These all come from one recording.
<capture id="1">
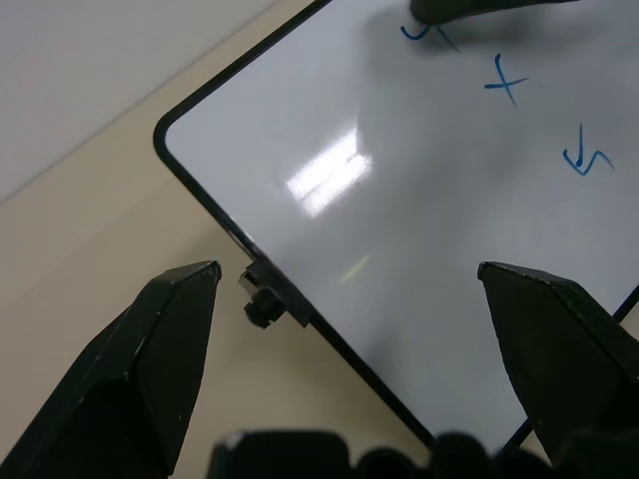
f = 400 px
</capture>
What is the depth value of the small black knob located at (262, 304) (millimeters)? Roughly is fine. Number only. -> 136
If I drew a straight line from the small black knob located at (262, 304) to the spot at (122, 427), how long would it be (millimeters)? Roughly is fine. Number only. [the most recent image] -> 76
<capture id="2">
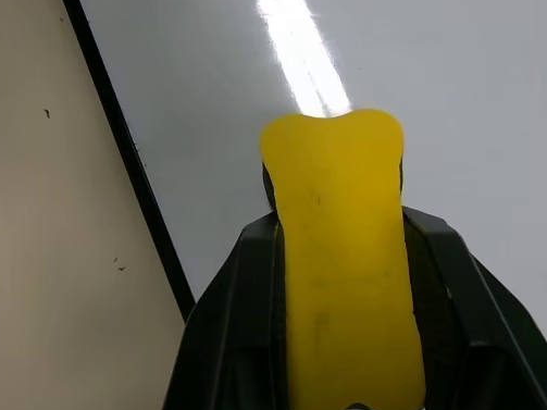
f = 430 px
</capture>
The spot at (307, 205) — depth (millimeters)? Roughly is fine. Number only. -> 88
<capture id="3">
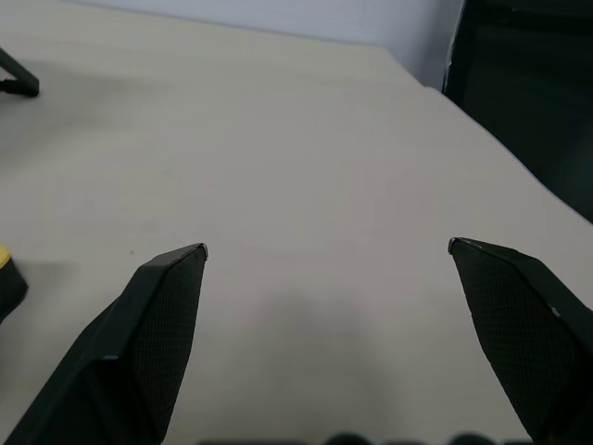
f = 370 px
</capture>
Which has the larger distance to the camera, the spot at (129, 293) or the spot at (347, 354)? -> spot at (347, 354)
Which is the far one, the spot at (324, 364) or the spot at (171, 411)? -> spot at (324, 364)
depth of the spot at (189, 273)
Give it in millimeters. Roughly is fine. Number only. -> 90
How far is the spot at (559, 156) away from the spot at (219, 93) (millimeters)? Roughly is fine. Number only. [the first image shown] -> 159
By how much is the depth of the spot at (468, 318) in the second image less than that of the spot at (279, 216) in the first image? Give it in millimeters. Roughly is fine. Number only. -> 96
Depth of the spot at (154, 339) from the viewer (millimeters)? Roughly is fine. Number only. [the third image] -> 68
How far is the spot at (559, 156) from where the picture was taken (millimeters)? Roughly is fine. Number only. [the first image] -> 185
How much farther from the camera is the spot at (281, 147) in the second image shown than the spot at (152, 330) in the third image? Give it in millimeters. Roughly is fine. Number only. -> 25
